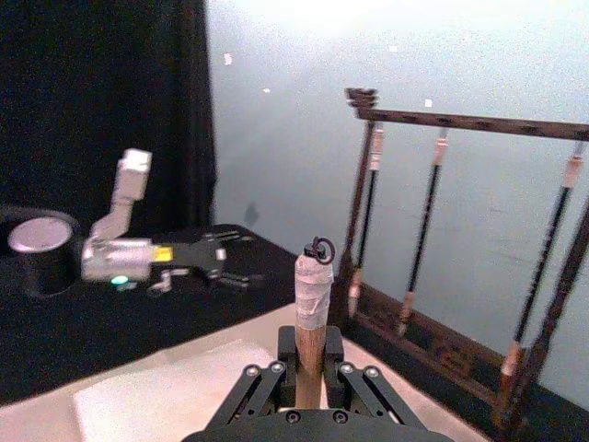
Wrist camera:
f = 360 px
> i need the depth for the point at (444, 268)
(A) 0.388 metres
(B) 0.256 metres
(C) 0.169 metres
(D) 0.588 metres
(D) 0.588 metres
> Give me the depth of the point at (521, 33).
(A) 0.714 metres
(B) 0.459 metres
(B) 0.459 metres
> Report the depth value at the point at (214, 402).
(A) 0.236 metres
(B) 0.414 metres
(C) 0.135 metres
(B) 0.414 metres
